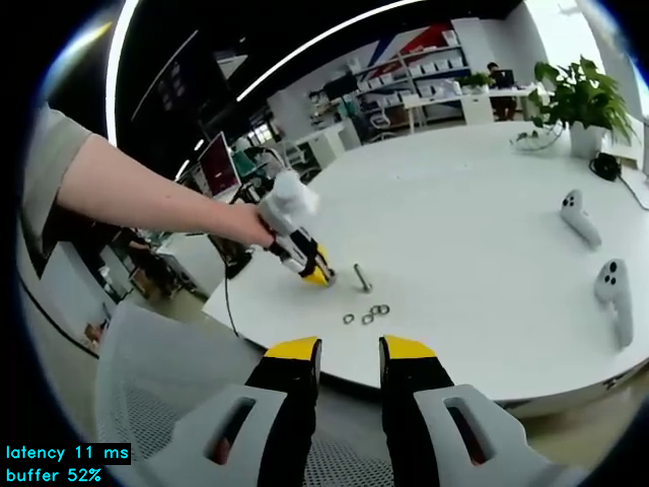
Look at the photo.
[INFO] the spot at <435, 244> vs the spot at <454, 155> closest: The spot at <435, 244>
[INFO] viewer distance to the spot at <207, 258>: 1.93 m
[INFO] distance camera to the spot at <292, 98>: 4.85 m
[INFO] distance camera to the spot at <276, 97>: 4.86 m
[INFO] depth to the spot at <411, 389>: 0.06 m
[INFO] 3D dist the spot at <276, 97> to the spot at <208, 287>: 5.46 m
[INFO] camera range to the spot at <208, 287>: 1.97 m
